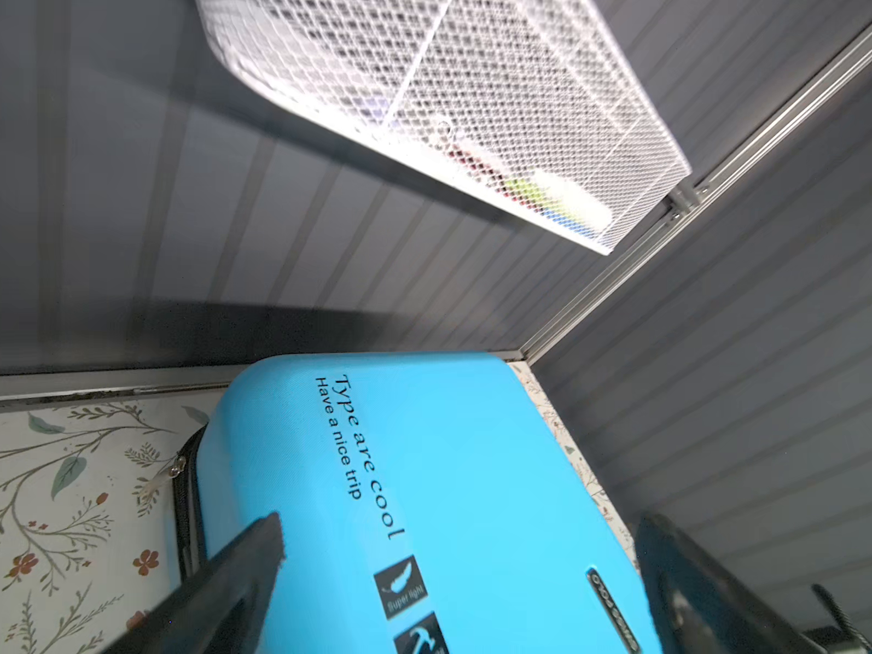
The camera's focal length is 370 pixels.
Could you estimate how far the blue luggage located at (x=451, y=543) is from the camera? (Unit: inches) Roughly 9.2 inches
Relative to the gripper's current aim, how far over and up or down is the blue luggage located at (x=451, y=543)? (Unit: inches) 0.1 inches to the left, 5.2 inches down
